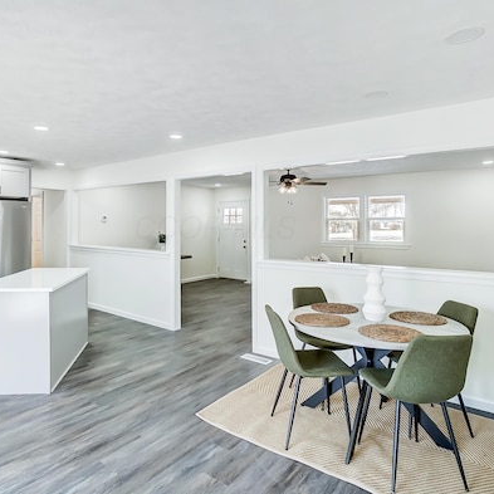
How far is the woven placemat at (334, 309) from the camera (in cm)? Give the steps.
Endpoints: (310, 306), (358, 309)
Physical size ≈ 40.5 cm
Size in the image = √((358 - 310)² + (309 - 306)²) = 48 px
Focal length ≈ 380 px
Distance = focal length · physical size / size in the image = 380 · 40.5 / 48 = 320.6 cm
